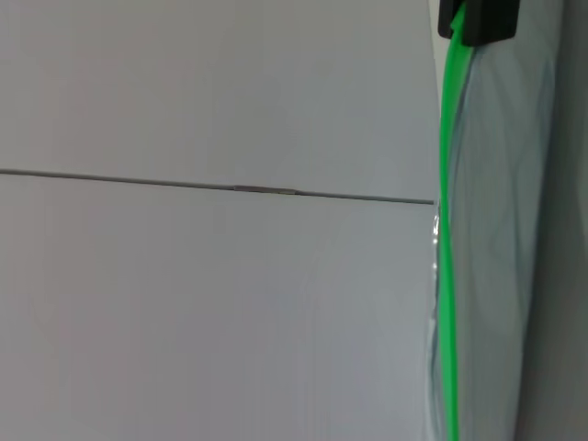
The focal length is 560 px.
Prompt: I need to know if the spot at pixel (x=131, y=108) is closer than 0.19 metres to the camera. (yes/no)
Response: no

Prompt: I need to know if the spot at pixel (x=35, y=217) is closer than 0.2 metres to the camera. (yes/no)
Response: no

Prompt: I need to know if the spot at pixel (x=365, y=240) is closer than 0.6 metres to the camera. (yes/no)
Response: yes

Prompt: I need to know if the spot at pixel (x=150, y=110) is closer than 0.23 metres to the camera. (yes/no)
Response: no

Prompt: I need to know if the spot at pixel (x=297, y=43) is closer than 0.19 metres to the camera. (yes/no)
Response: no

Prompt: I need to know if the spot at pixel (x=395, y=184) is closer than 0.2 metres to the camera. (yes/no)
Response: no

